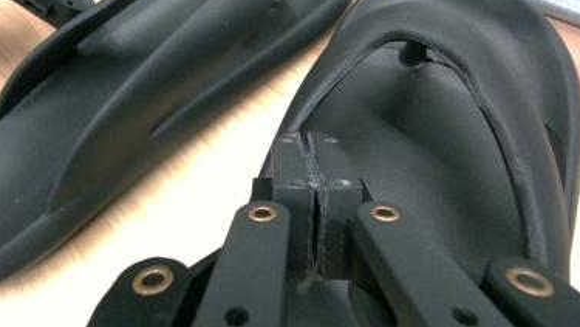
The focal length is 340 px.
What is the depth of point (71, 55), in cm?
20.2
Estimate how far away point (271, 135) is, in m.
0.179
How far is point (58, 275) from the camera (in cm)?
16.8
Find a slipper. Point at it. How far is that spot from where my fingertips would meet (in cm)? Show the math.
Where the fingertips would meet: at (302, 162), depth ≈ 11.2 cm
Slipper: at (150, 62), depth ≈ 14.3 cm
Forward = object depth - fingertip depth = 14.3 - 11.2 = 3.1 cm
Right of the fingertips ≈ -6.2 cm
Down from the fingertips ≈ -4.0 cm
Total distance = √(forward² + right² + down²) = √(3.1² + (-6.2)² + (-4.0)²) = 8.0 cm
